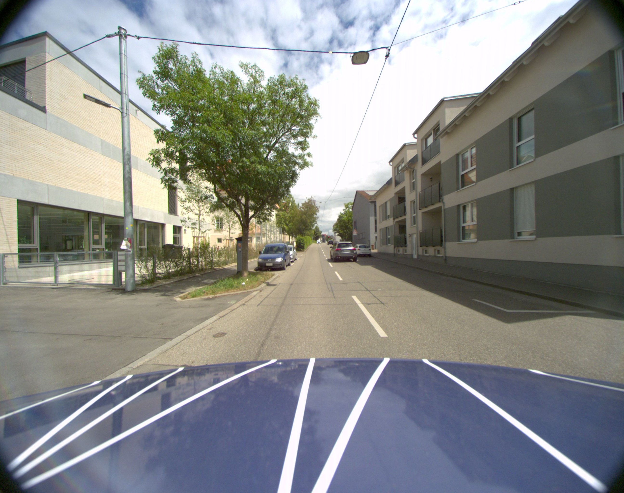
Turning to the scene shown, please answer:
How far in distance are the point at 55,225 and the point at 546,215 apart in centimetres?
2979

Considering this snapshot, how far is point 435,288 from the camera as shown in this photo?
330 inches

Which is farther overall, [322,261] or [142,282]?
[322,261]

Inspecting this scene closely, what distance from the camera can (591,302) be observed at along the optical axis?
5.72 metres

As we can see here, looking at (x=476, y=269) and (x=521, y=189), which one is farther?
(x=476, y=269)

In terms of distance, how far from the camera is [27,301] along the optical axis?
676 centimetres

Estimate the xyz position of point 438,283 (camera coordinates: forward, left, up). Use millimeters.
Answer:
(9368, -5363, -1472)

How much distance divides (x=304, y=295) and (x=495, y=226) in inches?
361

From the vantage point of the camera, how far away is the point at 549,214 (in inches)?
298

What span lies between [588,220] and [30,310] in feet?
52.1

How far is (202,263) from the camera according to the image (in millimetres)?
11927

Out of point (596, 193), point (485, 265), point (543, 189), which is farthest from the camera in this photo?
point (485, 265)

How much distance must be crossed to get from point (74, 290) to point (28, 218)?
9191 millimetres

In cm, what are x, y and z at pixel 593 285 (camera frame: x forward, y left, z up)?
(636, -814, -106)

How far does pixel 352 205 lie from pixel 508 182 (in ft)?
206

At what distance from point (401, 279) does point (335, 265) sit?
7024 millimetres

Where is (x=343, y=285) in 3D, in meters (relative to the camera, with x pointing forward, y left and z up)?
(8.92, -1.22, -1.50)

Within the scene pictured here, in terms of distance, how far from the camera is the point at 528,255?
8.34m

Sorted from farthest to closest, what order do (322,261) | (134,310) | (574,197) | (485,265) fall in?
(322,261)
(485,265)
(574,197)
(134,310)

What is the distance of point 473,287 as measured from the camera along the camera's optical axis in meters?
8.53

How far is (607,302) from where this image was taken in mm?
5767

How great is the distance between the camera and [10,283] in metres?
9.07

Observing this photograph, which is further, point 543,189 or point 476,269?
point 476,269
